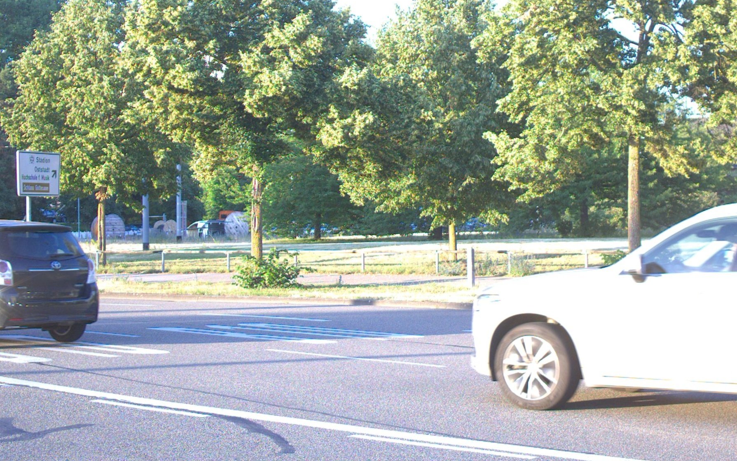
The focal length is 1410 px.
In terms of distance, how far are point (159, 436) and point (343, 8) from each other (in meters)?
24.7

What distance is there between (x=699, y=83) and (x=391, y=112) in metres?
9.92

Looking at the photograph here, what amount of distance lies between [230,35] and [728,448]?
24157 mm

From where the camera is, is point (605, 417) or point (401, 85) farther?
point (401, 85)

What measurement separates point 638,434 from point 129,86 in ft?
118

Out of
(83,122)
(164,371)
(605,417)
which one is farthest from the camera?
(83,122)

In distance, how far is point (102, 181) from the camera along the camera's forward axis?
46.0 meters

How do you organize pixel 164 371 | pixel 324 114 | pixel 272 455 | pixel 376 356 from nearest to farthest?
pixel 272 455 → pixel 164 371 → pixel 376 356 → pixel 324 114

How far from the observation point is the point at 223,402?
40.1ft

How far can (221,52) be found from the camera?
32.2 metres

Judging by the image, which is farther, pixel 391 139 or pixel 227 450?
pixel 391 139

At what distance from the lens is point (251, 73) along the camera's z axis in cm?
3242

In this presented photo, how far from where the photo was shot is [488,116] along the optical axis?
38.1 m

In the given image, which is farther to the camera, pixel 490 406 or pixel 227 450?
pixel 490 406

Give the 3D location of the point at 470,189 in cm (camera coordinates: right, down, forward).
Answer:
(275, -109, 3811)

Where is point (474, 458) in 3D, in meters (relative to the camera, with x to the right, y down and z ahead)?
(0.70, 1.49, 9.30)

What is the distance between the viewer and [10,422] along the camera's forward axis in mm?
10932

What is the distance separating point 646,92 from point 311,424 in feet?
51.1

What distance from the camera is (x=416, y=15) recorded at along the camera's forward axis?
132 feet

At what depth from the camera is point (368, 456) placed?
9444 millimetres

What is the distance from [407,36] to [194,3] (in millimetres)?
8697

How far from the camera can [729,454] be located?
9.78m

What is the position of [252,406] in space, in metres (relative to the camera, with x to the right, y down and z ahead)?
(-0.98, 1.47, 11.88)
